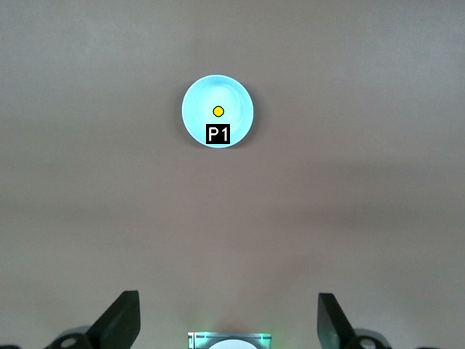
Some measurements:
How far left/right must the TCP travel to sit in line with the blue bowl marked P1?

left 1.8in

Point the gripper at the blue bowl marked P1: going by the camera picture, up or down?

up

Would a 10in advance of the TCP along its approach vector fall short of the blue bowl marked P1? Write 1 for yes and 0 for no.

1

